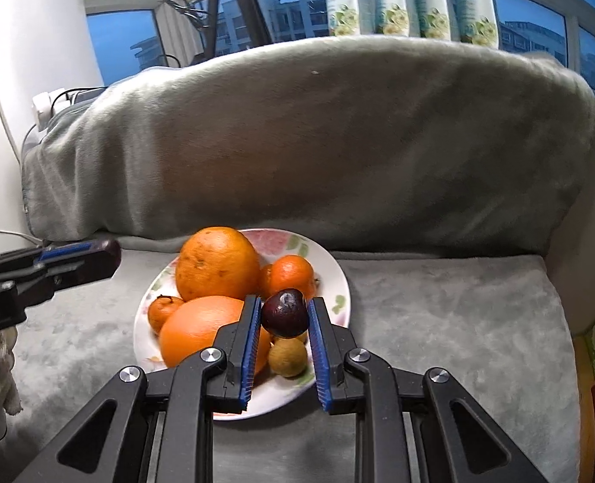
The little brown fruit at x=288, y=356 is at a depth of 14.4 cm.
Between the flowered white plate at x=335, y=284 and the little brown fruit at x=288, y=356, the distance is 7.2 cm.
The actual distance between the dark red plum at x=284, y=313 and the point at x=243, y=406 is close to 5.2 cm.
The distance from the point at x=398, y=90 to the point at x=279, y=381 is 20.9 cm.
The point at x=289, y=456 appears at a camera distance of 12.8 cm.
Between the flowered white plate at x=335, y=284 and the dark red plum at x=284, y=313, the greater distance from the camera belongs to the flowered white plate.
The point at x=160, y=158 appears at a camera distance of 21.7 cm.
